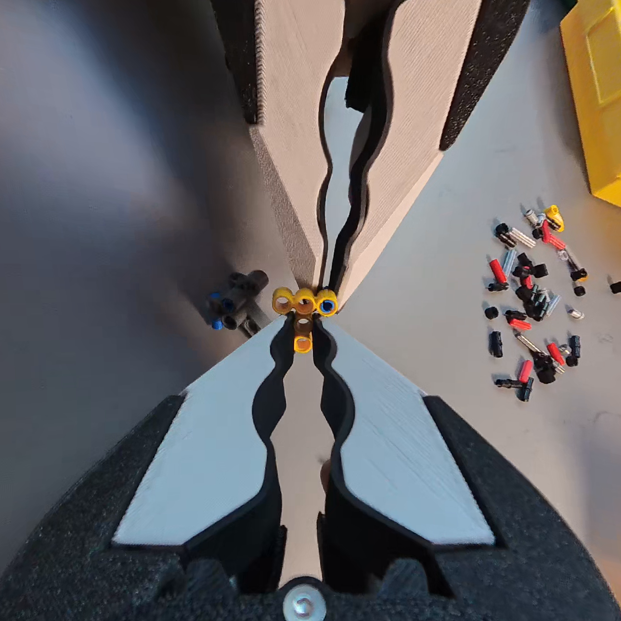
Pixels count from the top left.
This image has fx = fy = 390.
pixel (128, 122) camera distance (centimeters): 18.0
pixel (68, 514)/pixel (51, 393) closer to camera: pixel (68, 514)
distance from camera to pixel (418, 327) (centimeters): 21.6
camera-to-pixel (423, 90) distance (centimeters): 12.6
camera depth of pixel (524, 446) (centimeters): 22.3
real distance pixel (423, 90) to pixel (133, 267) (centimeters): 12.1
depth at pixel (133, 267) (centimeters): 16.0
est. distance pixel (418, 327) to pixel (128, 122) (centimeters): 17.0
